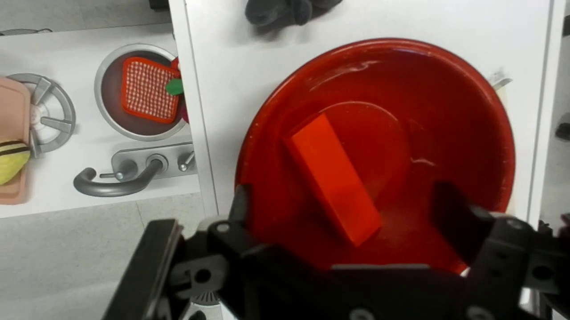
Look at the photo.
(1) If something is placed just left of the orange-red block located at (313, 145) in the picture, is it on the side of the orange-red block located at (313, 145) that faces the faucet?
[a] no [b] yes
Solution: [b] yes
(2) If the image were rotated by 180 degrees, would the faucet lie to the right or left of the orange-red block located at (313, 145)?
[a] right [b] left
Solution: [a] right
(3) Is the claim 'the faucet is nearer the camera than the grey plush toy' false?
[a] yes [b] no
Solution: [a] yes
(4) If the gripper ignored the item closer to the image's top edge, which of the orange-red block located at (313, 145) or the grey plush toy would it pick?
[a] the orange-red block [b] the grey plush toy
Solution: [a] the orange-red block
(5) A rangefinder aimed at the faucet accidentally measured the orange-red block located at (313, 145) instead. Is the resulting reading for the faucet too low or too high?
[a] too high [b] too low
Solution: [b] too low
